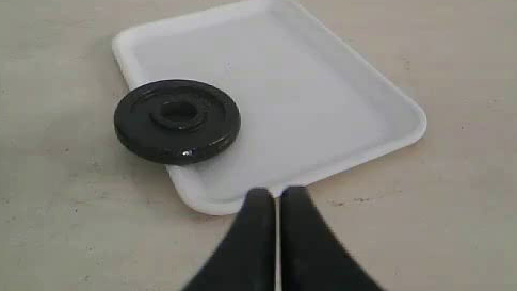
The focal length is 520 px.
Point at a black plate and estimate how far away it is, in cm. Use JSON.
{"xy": [199, 134], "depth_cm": 37.8}
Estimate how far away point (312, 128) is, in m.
0.416
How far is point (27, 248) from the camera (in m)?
0.325
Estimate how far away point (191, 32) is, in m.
0.536
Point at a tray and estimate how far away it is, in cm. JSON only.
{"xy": [304, 77], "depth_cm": 47.2}
